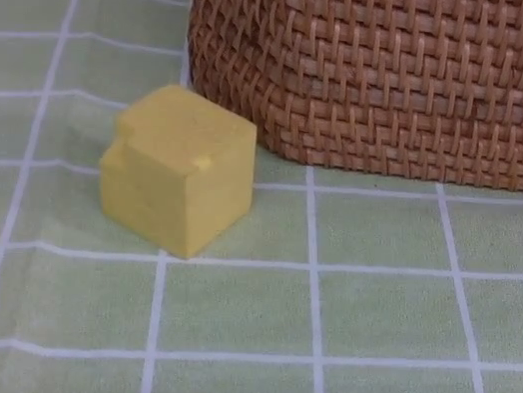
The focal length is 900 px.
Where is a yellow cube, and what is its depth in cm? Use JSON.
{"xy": [179, 158], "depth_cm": 26.5}
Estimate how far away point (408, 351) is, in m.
0.273
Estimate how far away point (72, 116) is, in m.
0.327
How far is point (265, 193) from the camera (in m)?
0.314
